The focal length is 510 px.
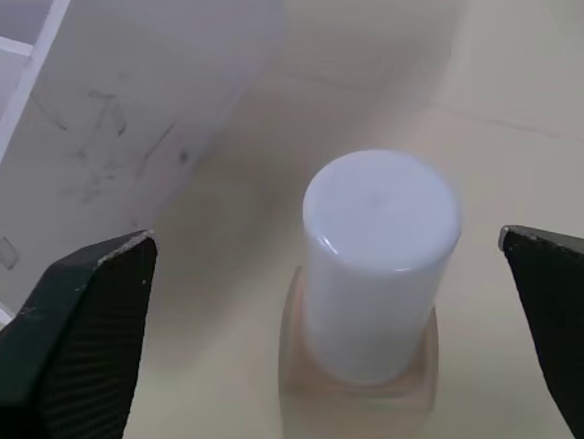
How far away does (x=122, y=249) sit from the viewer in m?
0.09

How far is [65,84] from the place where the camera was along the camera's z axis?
0.441 ft

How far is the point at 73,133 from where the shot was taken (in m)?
0.14

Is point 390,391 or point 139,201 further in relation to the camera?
point 139,201

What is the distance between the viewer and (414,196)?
78mm

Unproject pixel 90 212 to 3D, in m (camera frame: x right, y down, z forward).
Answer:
(-0.065, -0.002, 0.164)

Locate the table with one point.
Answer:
[545, 48]

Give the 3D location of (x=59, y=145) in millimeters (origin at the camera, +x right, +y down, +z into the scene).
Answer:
(-64, -21, 140)

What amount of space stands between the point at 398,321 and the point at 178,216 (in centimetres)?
14.6

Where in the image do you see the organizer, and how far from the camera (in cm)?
[128, 61], 15.5 cm

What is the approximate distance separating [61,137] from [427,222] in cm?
10.8

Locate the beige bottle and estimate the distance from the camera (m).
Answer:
(368, 321), 0.084 m

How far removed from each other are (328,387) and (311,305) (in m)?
0.02

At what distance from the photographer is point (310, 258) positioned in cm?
8.3

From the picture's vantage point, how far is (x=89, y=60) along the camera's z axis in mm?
139

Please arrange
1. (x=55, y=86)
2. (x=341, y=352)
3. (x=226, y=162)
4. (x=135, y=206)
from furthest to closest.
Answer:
(x=226, y=162)
(x=135, y=206)
(x=55, y=86)
(x=341, y=352)

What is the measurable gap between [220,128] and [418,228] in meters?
0.18

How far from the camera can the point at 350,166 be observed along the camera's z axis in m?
0.08

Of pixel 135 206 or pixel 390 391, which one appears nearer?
pixel 390 391

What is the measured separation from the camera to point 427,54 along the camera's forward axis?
0.892ft
